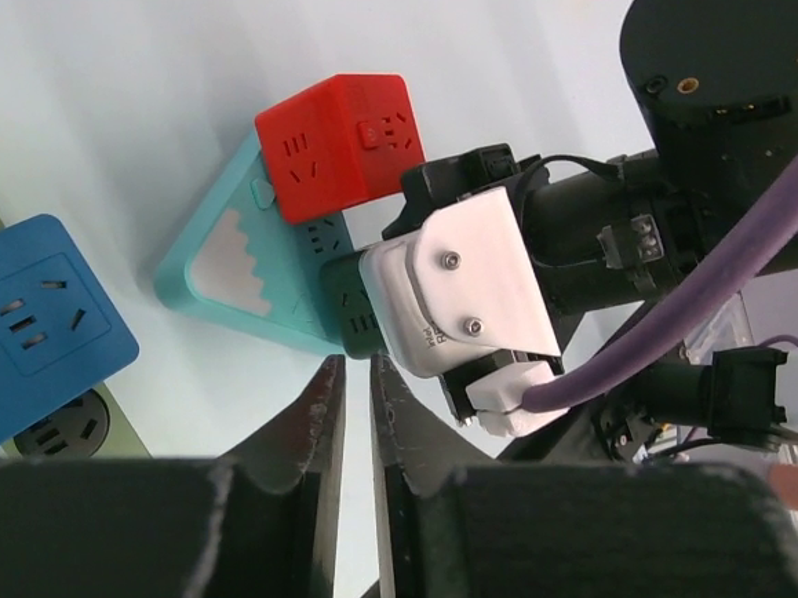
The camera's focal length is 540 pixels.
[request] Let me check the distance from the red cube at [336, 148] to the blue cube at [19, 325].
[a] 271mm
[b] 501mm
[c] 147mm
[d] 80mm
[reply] c
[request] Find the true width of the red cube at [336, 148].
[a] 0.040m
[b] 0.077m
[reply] b
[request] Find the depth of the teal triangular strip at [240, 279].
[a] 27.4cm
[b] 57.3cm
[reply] a
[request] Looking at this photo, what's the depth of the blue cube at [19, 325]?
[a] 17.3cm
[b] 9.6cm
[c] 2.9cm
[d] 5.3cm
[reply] a
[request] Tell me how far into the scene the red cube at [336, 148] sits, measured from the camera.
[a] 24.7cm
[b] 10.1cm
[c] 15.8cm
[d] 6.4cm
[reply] a
